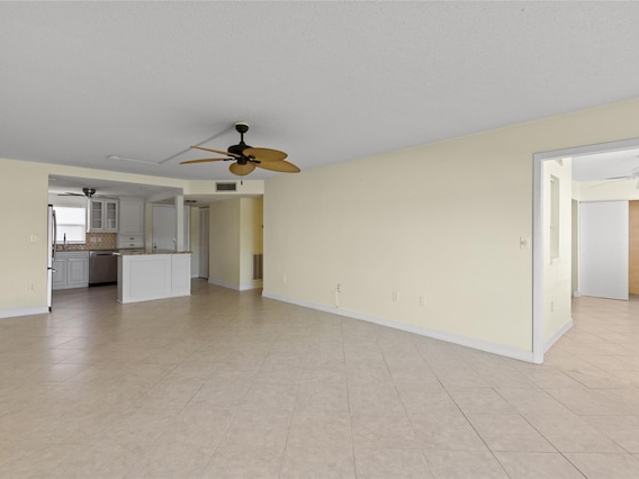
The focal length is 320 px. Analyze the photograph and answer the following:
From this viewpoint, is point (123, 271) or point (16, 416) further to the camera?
point (123, 271)

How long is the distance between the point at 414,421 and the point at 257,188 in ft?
17.7

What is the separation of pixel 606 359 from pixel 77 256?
9.79 metres

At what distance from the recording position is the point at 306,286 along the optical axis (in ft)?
18.9

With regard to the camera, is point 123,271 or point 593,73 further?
point 123,271

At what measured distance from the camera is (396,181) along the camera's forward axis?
4.42 m

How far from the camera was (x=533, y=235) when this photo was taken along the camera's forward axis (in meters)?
3.20

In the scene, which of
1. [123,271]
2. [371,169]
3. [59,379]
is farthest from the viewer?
[123,271]

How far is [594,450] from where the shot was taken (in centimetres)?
189

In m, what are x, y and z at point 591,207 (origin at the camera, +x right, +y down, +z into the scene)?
(5.56, -0.66, 6.48)

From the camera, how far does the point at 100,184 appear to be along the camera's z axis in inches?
256

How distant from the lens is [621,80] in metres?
2.32

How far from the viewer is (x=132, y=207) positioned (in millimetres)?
8533

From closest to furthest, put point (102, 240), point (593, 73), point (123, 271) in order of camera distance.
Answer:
point (593, 73), point (123, 271), point (102, 240)

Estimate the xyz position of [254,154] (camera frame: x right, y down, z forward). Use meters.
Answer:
(-0.58, -0.76, 2.92)

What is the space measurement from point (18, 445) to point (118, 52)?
2.45 meters

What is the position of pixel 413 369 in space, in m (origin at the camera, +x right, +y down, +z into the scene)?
(0.90, 1.24, 3.07)

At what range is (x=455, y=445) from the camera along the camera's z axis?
1.95m

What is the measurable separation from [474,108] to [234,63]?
6.84 feet

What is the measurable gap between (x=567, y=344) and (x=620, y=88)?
278 cm

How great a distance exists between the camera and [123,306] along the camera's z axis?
580 cm

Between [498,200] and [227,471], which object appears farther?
[498,200]

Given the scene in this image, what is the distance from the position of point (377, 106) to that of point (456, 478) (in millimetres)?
2725
